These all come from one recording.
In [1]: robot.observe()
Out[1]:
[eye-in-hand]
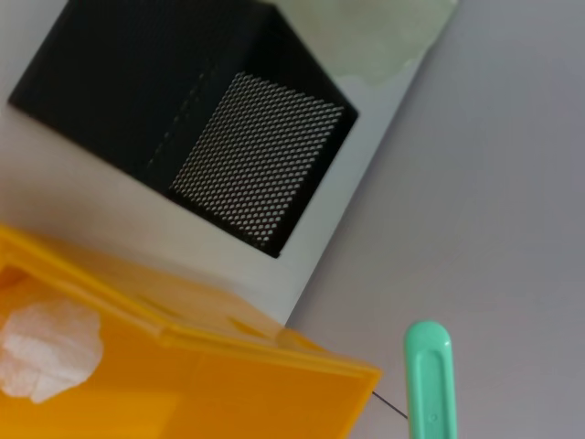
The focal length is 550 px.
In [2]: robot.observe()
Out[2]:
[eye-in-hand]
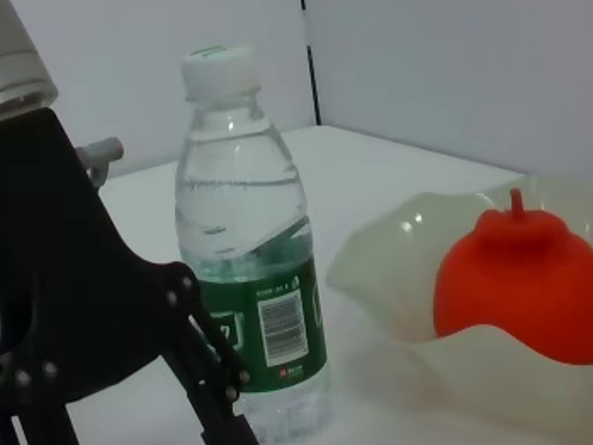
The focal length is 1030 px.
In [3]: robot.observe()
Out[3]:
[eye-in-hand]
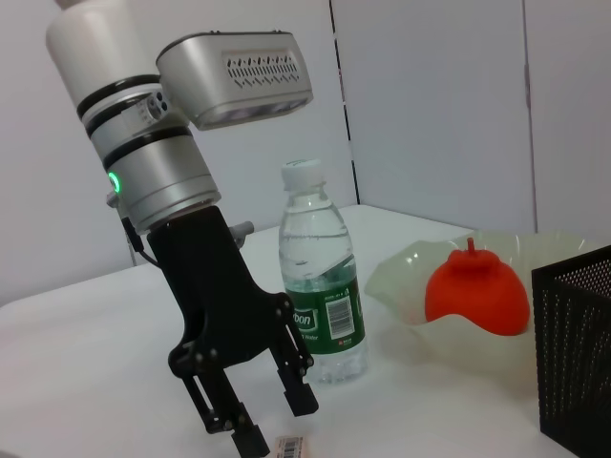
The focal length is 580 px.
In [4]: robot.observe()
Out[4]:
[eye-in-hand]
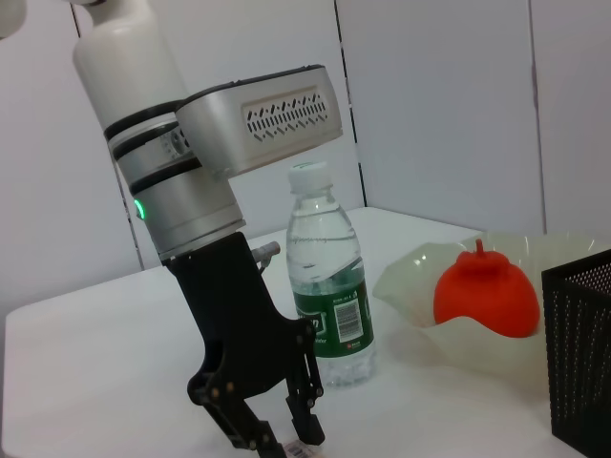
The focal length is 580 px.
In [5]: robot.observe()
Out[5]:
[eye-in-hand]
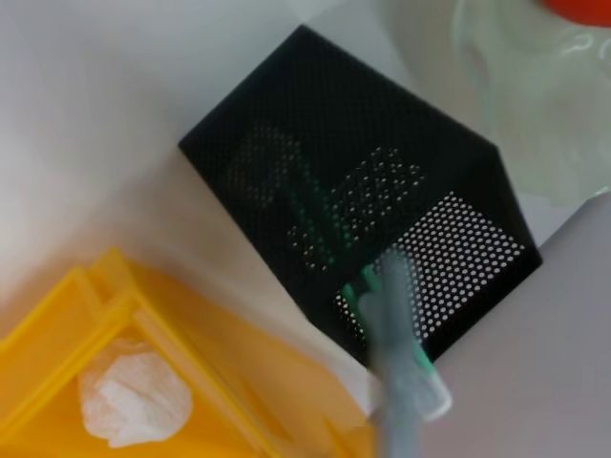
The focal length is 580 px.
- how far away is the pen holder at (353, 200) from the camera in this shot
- Approximately 17.2 cm
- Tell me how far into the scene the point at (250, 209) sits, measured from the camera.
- Approximately 19.4 cm
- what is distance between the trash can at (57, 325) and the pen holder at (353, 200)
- Approximately 11.4 cm
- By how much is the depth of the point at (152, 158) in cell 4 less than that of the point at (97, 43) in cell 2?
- 61.6 cm
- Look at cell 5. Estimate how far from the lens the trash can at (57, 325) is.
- Approximately 20.4 cm
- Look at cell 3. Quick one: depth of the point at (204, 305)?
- Approximately 31.1 cm
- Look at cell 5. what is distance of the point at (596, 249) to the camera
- Approximately 40.7 cm
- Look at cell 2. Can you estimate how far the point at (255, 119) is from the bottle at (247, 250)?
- Approximately 5.6 cm
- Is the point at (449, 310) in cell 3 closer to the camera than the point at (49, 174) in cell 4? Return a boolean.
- True
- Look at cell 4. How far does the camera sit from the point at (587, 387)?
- Approximately 32.6 cm
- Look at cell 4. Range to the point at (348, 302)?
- Approximately 44.2 cm
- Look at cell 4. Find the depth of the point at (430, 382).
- Approximately 44.9 cm
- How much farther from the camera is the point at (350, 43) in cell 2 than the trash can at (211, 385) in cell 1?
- 57.0 cm
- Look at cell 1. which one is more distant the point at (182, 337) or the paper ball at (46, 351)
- The paper ball at (46, 351)
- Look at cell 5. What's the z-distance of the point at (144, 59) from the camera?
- Approximately 21.0 cm
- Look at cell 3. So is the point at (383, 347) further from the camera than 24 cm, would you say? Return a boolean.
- True
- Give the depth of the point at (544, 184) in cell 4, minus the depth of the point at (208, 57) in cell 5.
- 44.7 cm
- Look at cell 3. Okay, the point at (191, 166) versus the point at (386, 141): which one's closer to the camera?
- The point at (191, 166)
